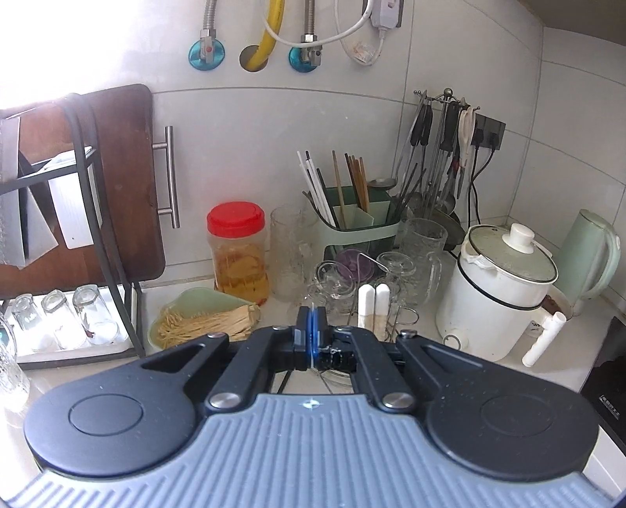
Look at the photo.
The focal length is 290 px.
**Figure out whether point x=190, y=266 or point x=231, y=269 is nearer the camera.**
Point x=231, y=269

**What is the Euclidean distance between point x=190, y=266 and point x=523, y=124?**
1045 millimetres

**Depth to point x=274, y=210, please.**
489 millimetres

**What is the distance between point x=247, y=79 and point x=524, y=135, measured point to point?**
899 millimetres

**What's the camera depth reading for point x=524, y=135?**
749 millimetres

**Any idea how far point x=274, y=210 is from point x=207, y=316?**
212 millimetres

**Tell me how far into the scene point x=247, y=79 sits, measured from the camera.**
397 millimetres

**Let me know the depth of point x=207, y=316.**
365 millimetres

